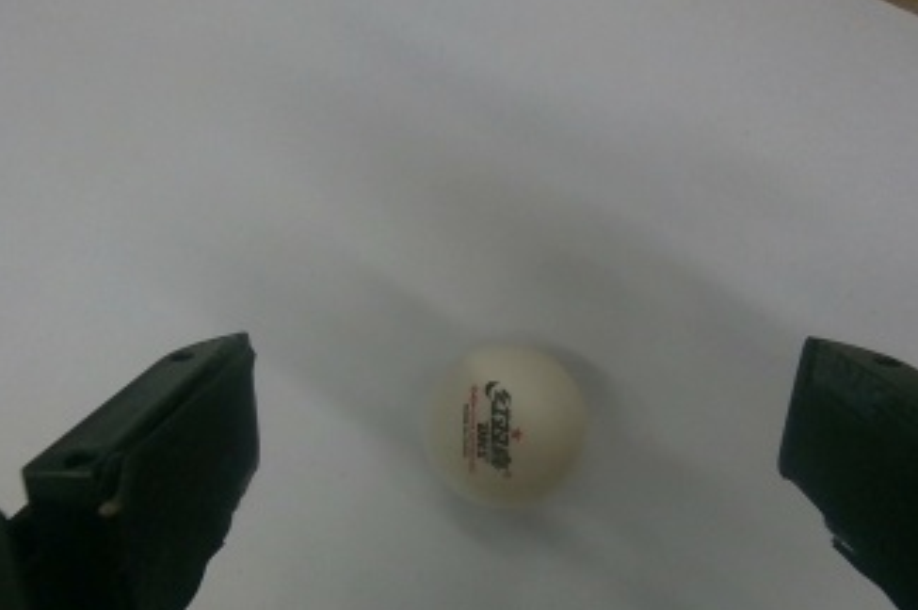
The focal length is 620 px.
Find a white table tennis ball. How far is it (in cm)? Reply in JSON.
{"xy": [509, 410], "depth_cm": 13.4}
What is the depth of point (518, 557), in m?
0.17
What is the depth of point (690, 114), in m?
0.19
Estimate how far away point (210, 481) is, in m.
0.07
